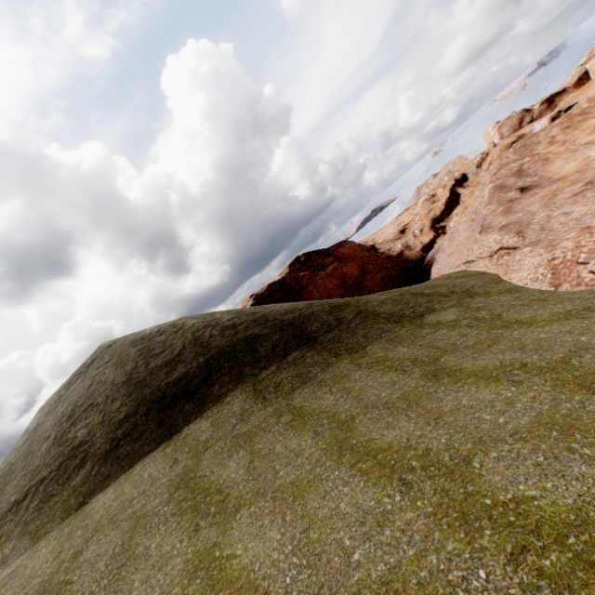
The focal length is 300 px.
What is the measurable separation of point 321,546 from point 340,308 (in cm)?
1162

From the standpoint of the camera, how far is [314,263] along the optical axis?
30.2 metres

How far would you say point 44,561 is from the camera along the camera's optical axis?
7.34m

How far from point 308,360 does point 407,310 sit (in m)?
5.20

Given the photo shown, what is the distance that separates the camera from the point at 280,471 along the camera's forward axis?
21.1 feet

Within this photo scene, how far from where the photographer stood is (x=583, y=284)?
9047mm

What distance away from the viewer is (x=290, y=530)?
4691 millimetres

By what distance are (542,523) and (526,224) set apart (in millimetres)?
15811

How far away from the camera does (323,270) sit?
3038cm

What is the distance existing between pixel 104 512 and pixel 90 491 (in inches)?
72.2

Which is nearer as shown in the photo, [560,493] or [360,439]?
[560,493]

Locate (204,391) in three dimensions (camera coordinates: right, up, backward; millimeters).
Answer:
(-3577, -3613, -11391)

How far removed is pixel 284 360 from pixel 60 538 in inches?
314

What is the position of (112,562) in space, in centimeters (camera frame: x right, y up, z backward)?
(-383, -549, -615)

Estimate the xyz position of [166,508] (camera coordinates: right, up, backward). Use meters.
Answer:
(-3.06, -4.93, -6.96)

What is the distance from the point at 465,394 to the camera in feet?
20.4

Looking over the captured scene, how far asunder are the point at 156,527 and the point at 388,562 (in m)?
5.57

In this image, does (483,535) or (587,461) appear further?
(587,461)

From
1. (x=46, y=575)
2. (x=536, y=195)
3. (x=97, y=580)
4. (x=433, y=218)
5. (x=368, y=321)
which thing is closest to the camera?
(x=97, y=580)

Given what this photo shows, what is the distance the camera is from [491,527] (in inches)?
127

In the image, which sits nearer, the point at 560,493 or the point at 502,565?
the point at 502,565

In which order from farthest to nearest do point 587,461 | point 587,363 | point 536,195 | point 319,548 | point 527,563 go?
point 536,195 > point 587,363 > point 319,548 > point 587,461 > point 527,563

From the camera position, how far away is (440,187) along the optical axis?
4600 cm
